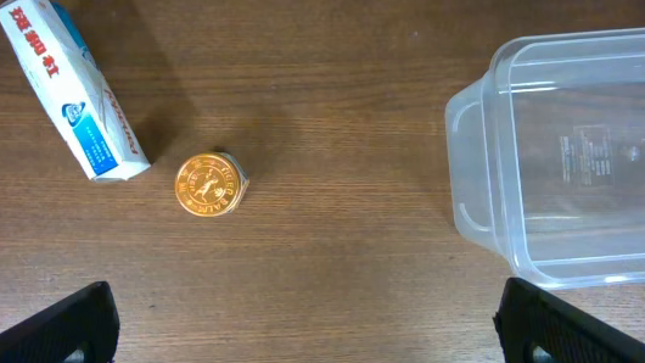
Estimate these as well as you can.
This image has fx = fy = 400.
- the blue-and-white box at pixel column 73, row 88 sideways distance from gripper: left: 0.146 meters
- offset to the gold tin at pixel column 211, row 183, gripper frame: left: 0.060 meters; down: 0.044 meters; forward: 0.137 meters
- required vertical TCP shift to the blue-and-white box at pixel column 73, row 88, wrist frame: up: 0.007 meters
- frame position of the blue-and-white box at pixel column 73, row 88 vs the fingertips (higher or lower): higher
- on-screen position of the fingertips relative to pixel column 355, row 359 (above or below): above
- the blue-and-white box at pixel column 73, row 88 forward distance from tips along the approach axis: 0.165 meters
